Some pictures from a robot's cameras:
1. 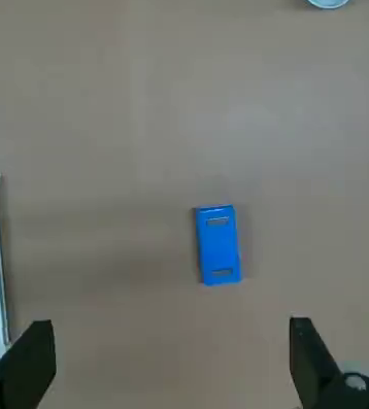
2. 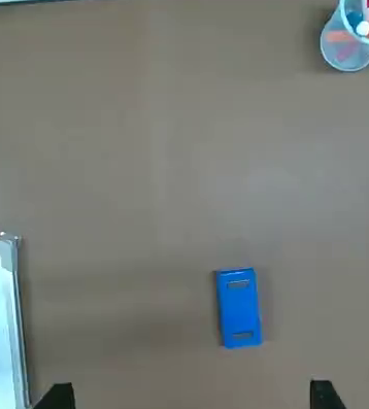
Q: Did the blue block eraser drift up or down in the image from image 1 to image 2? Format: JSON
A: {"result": "down"}
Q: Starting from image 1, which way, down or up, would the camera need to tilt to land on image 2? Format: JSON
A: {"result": "up"}
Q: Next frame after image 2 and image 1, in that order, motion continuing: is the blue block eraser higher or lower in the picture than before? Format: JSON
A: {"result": "higher"}
